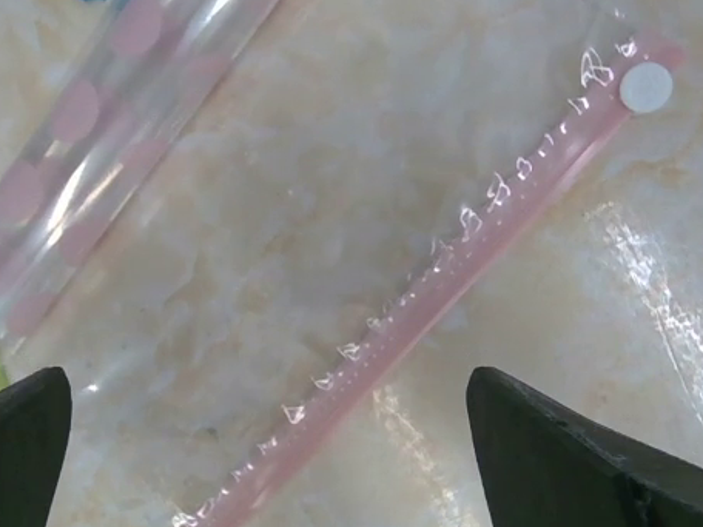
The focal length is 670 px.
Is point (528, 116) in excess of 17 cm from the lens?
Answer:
Yes
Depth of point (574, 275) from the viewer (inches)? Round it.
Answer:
9 in
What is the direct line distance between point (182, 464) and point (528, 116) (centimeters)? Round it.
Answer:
19 cm
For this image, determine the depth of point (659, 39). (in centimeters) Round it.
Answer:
23 cm
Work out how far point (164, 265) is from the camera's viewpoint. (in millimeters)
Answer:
271 mm
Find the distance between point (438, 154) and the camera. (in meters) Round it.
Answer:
0.25 m
